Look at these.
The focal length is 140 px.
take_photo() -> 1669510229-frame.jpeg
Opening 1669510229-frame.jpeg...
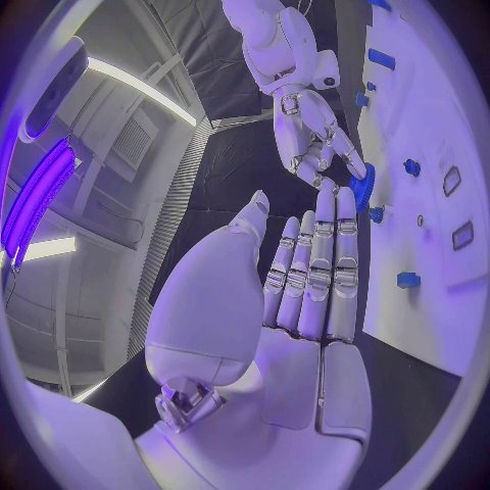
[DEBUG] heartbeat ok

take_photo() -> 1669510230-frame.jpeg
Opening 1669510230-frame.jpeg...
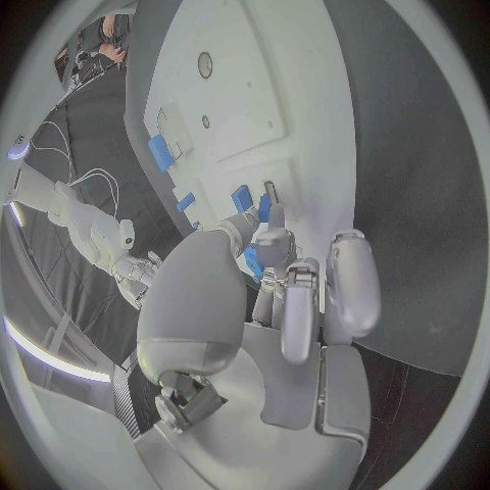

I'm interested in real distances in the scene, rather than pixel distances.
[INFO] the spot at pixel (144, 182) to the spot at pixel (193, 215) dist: 3.0 ft
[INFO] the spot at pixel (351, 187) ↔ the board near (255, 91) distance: 0.3 ft
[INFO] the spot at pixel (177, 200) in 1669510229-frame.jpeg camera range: 4.5 ft
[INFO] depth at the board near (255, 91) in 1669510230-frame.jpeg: 0.3 ft
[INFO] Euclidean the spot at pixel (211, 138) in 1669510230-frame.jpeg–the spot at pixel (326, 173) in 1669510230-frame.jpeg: 0.4 ft
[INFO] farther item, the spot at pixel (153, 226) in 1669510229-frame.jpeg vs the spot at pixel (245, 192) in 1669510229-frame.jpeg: the spot at pixel (153, 226) in 1669510229-frame.jpeg
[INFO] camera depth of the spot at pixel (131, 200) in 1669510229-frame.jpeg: 6.0 ft
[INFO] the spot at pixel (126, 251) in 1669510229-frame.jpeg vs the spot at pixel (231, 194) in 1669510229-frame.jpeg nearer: the spot at pixel (231, 194) in 1669510229-frame.jpeg
